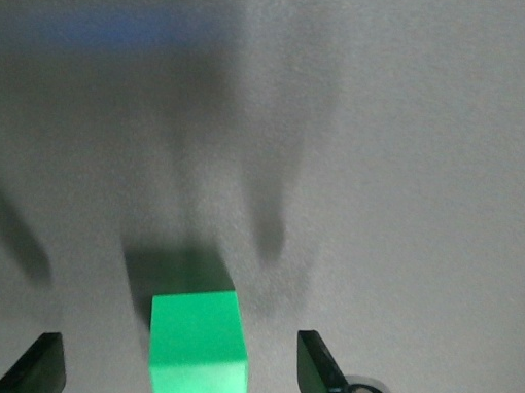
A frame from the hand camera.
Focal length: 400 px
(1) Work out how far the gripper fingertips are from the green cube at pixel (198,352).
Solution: ~0.028m
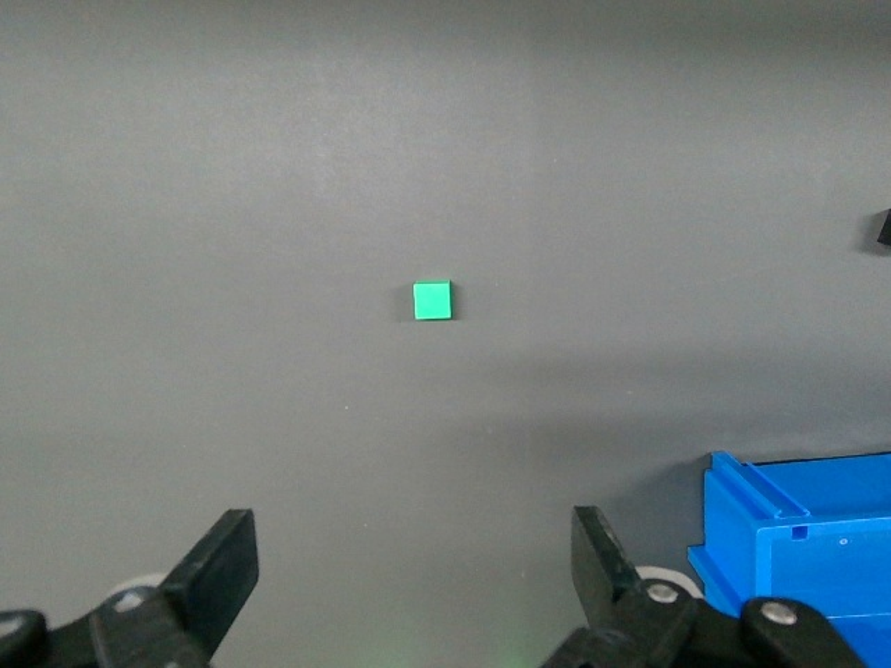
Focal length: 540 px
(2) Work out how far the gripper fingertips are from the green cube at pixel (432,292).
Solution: ~0.410m
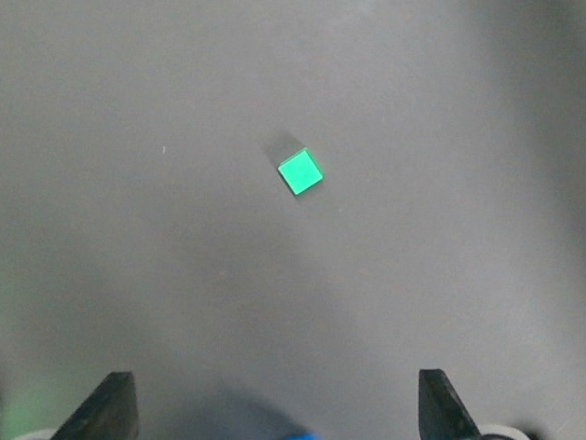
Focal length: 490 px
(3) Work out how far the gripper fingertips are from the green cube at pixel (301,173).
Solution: ~0.401m
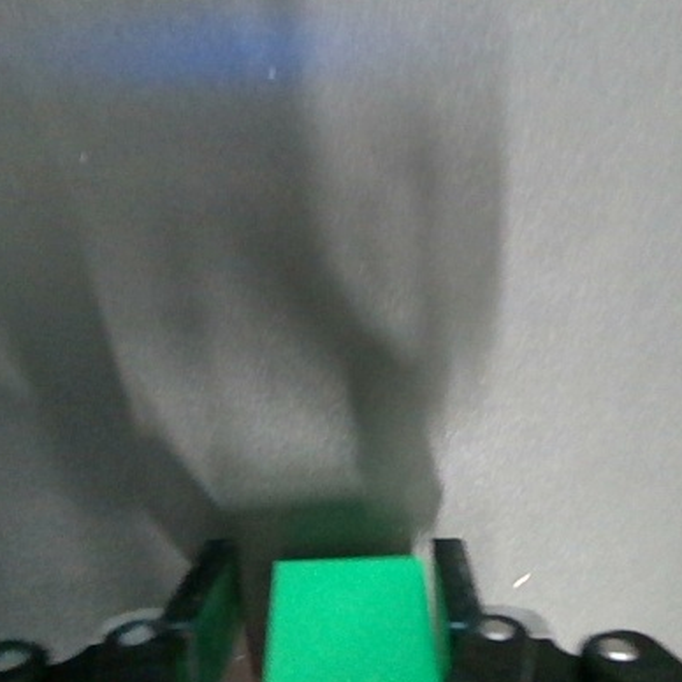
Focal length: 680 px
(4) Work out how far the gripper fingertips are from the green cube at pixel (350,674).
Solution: ~0.039m
